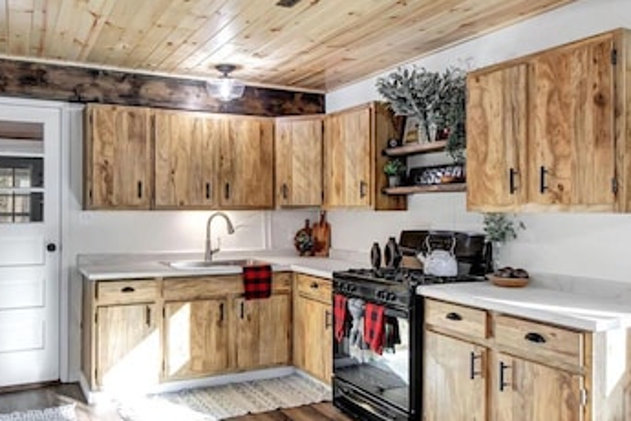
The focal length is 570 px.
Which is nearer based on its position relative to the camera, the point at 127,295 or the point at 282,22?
the point at 282,22

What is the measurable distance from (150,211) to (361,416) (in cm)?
227

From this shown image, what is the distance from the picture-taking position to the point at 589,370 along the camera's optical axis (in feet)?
7.87

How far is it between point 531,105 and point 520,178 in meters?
0.37

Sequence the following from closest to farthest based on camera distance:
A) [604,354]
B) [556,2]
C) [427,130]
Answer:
1. [604,354]
2. [556,2]
3. [427,130]

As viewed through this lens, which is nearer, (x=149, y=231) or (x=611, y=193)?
(x=611, y=193)

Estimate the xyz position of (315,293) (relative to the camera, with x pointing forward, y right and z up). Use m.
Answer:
(4.33, -0.01, -0.63)

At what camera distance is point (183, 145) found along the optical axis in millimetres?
4471

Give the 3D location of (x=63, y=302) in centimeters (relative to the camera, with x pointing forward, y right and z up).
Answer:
(433, -201, -73)

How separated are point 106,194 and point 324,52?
1.92m

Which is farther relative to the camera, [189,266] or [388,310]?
[189,266]

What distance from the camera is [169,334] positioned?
4.09 m

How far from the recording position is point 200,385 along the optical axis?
428 centimetres

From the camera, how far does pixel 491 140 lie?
319 cm

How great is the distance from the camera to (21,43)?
3.63 metres

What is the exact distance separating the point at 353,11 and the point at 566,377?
6.92 feet

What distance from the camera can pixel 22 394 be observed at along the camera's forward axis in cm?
404

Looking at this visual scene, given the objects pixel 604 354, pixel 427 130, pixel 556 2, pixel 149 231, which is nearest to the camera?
pixel 604 354

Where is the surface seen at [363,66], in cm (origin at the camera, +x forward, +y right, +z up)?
(440, 35, 110)

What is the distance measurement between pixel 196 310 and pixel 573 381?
2.63m

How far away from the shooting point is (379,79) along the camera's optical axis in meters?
4.33

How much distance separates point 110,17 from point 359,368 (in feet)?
8.63

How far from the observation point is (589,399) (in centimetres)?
240
